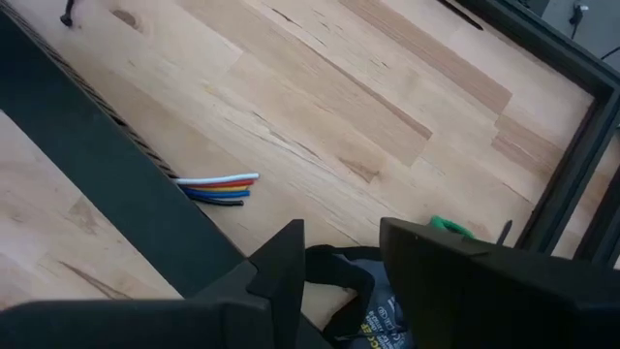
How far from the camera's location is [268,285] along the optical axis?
0.188ft

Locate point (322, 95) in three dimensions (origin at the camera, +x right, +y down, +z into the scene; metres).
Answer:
(0.011, -0.078, 0.304)

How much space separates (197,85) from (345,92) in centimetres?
14.1

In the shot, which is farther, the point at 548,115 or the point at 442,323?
the point at 548,115

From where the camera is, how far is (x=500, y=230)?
30.0 centimetres

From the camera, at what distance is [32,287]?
0.259m

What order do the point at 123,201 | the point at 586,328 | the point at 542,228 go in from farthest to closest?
the point at 542,228
the point at 123,201
the point at 586,328

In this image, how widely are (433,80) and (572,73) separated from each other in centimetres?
14.8

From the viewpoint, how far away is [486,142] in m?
0.311

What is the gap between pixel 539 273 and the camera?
0.160ft

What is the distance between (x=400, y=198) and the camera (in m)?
0.296

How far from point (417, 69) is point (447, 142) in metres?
0.079

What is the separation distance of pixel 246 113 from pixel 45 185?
18.5 centimetres

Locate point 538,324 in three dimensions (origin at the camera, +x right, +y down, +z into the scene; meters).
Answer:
(0.032, 0.021, 0.044)

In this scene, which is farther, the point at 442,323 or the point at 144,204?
the point at 144,204

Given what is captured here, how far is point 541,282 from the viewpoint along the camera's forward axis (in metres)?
0.045

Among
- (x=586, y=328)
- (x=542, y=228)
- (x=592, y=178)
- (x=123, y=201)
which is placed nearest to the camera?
(x=586, y=328)

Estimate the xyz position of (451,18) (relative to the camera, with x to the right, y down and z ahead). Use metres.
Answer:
(0.148, -0.166, 0.328)

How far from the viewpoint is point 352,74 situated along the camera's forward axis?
12.18 inches

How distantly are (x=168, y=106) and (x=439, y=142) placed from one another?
0.852 feet

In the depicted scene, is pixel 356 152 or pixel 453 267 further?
pixel 356 152

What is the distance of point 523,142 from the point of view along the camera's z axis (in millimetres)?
315

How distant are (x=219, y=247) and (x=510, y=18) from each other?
0.356 meters
